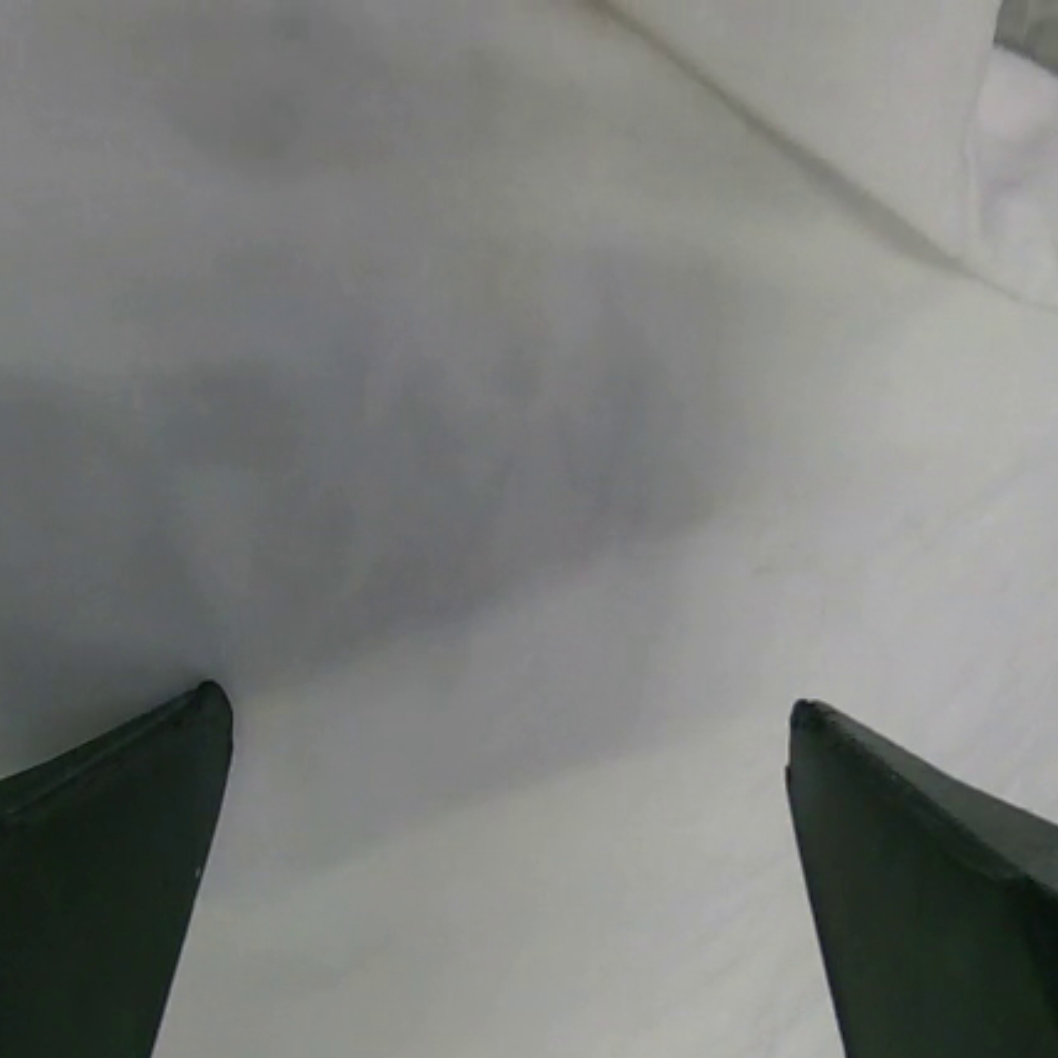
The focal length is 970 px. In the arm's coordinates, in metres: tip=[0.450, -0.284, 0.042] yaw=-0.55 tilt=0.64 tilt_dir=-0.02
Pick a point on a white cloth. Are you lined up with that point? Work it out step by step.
White cloth: at (457, 377)
Spot straight below the gripper: (429, 633)
Error right in the image: about 0.006 m
Error up in the image: about 0.045 m
Image right, in the arm's axes = (cos(yaw), sin(yaw)) = (cos(-0.55), sin(-0.55)) = (0.853, -0.523)
Image up, in the arm's axes = (-sin(yaw), cos(yaw)) = (0.523, 0.853)
Move = error right * image right + error up * image up = 0.006 * (0.853, -0.523) + 0.045 * (0.523, 0.853) = (0.029, 0.035) m
Goal = tip + move = (0.450, -0.284) + (0.029, 0.035) = (0.479, -0.249) m
Length of the move = sqrt(0.029^2 + 0.035^2) = 0.045 m
Lined up (within 0.02 m)? 0.045 >= 0.02, so no
